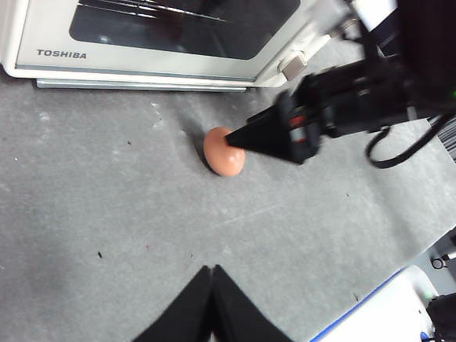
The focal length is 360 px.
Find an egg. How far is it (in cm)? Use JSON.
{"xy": [224, 159], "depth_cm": 39.4}
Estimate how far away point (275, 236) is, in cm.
41.9
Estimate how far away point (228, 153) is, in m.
0.396
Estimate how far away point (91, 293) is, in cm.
27.8
